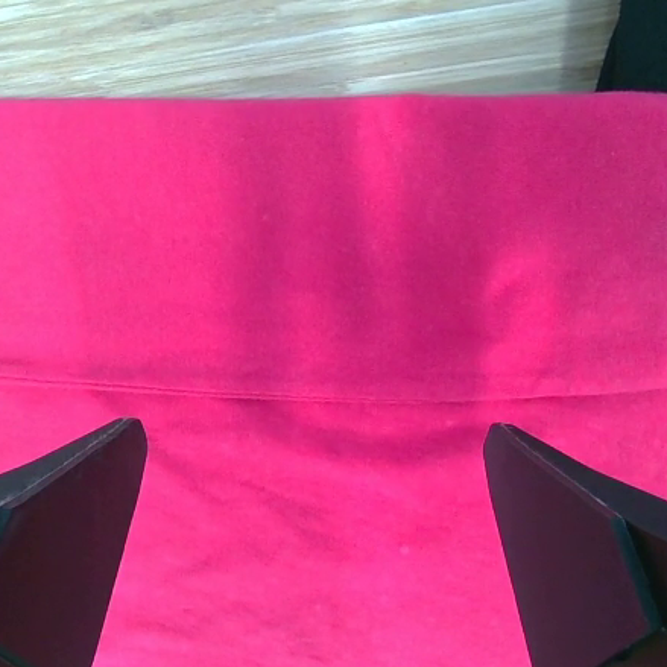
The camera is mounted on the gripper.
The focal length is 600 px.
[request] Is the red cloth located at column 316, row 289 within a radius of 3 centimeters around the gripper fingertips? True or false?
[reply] false
